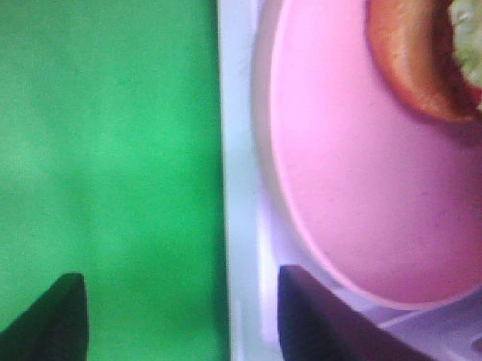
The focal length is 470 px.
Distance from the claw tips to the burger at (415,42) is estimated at 6.5 inches.
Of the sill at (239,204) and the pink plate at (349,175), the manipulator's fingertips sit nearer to the sill.
